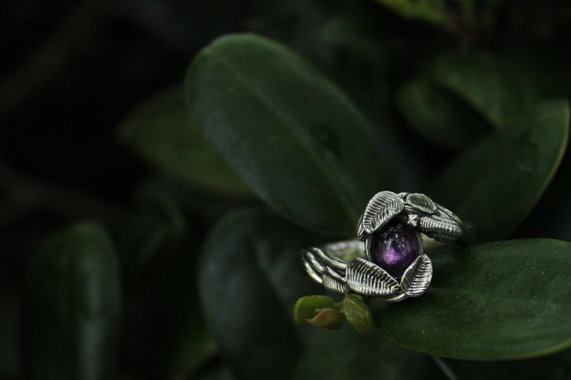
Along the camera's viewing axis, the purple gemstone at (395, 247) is 14.0 cm out.
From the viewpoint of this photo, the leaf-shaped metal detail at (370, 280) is 13.3 cm away.
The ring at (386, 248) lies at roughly 14.1 cm from the camera.
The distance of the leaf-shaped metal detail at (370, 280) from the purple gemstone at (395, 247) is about 0.9 cm.
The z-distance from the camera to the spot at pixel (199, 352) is 19.0 cm.
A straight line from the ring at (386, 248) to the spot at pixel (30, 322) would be 6.6 cm long.
